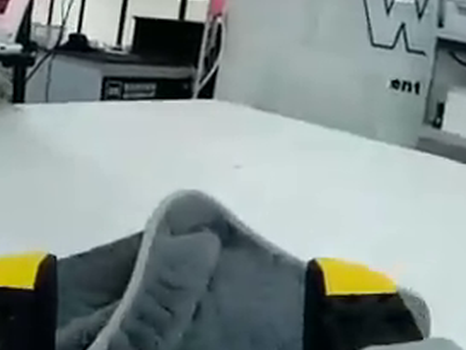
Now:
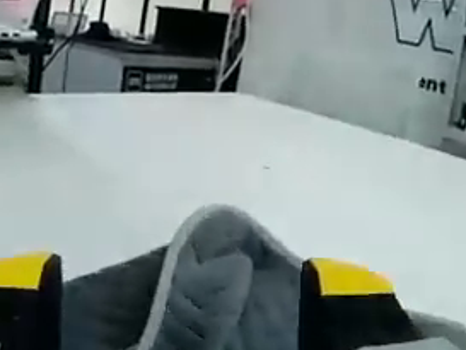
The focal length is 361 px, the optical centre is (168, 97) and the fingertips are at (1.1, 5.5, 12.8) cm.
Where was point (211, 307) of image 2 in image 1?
[183, 272]
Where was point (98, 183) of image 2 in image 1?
[83, 183]
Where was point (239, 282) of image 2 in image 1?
[208, 255]
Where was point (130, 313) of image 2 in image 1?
[114, 284]
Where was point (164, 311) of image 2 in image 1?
[143, 274]
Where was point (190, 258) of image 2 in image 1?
[165, 234]
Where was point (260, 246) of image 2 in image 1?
[226, 227]
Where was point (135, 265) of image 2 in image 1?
[118, 246]
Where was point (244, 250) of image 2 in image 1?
[213, 229]
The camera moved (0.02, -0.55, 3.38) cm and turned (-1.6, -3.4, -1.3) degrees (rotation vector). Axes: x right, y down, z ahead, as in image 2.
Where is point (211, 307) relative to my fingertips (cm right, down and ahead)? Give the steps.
Same point in image 1: (183, 272)
Lens distortion: too large to triangulate
Depth by eye ≈ 16.3 cm
Right of the camera ≈ 2.2 cm
Down from the camera ≈ 10.8 cm
From the fingertips = (right, down, depth) - fingertips = (2.2, 10.8, 16.3) - (1.1, 5.5, 12.8) = (1.1, 5.3, 3.5) cm
Between the fingers? no
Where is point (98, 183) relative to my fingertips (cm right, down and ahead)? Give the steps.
Same point in image 1: (83, 183)
Lens distortion: too large to triangulate
Depth by eye ≈ 37.5 cm
Right of the camera ≈ -7.5 cm
Down from the camera ≈ 9.3 cm
From the fingertips = (right, down, depth) - fingertips = (-7.5, 9.3, 37.5) - (1.1, 5.5, 12.8) = (-8.6, 3.8, 24.7) cm
Between the fingers? no
